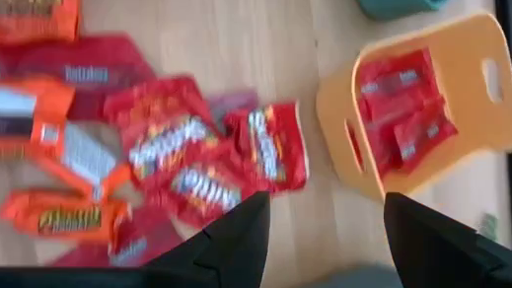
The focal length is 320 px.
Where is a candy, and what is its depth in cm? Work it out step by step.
Position in the image: (45, 213)
Endpoints: (60, 238), (68, 194)
Apparent size = sqrt((68 - 60)**2 + (238 - 194)**2) = 45 px
Physical size ~ 2.8 cm
Distance from the camera = focal length * physical size / apparent size = 320 * 2.8 / 45 = 19.9 cm
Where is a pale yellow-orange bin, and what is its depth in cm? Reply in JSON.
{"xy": [467, 41], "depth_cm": 33.9}
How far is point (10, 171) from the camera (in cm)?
20.4
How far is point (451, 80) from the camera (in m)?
0.37
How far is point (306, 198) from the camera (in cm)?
30.4
